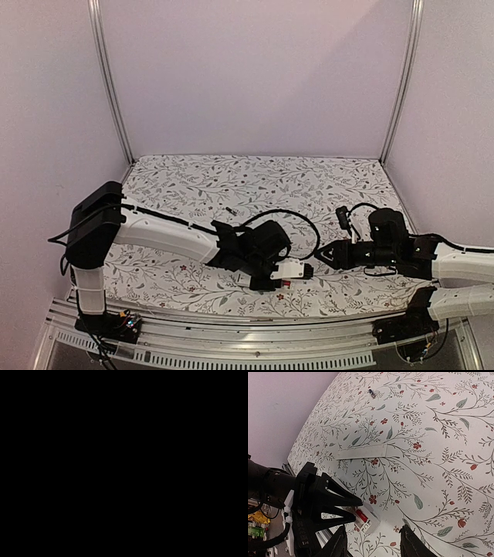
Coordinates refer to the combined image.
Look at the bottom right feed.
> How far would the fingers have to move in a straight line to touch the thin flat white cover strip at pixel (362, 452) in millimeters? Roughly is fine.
~209 mm.
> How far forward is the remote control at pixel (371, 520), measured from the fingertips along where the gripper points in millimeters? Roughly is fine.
~88 mm.
